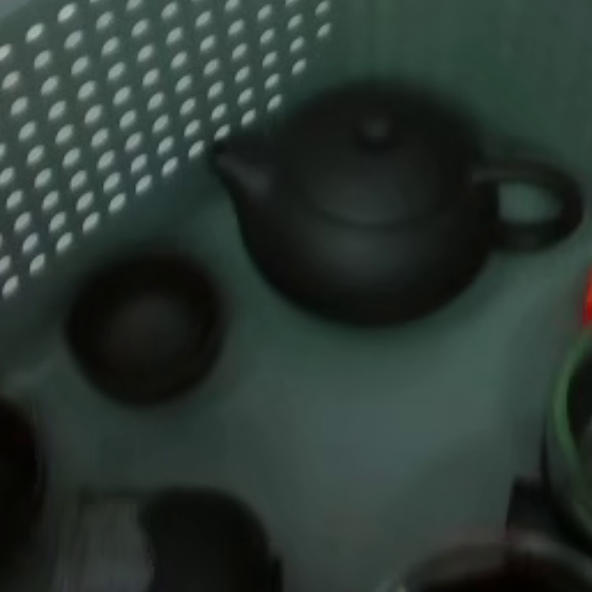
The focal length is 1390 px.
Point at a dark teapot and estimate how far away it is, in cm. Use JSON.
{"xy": [367, 196], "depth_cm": 39.2}
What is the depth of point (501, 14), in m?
0.416
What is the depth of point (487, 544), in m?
0.348
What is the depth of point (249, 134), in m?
0.424
